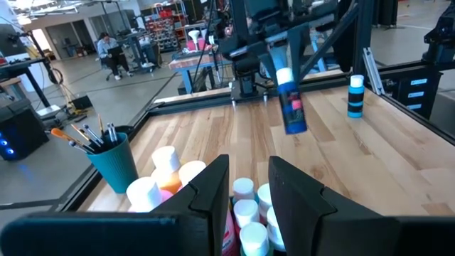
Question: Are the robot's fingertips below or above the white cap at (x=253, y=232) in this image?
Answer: above

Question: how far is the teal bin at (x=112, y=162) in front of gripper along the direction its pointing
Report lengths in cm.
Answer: 28.8 cm

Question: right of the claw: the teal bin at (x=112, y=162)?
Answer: no

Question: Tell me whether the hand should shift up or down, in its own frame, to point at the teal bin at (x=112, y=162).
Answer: down

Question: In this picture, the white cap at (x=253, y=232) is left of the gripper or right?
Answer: right

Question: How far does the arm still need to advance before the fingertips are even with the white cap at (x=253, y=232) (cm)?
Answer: 7.6 cm

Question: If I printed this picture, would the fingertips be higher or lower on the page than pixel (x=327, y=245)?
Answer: higher

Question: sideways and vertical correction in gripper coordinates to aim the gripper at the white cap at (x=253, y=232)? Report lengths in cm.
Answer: 1.3 cm right, 11.1 cm down

